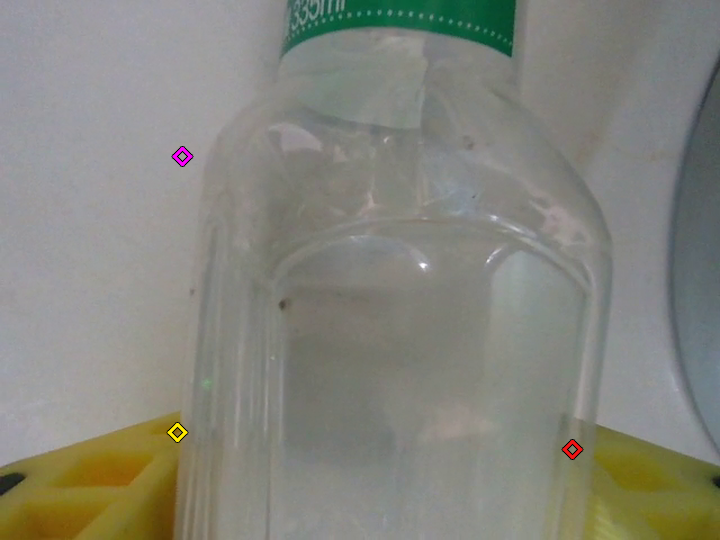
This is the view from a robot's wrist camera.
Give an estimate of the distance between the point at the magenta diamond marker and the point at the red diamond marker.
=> 9.3 cm
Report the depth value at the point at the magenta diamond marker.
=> 9.4 cm
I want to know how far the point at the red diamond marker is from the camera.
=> 7.2 cm
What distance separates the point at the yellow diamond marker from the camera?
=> 7.7 cm
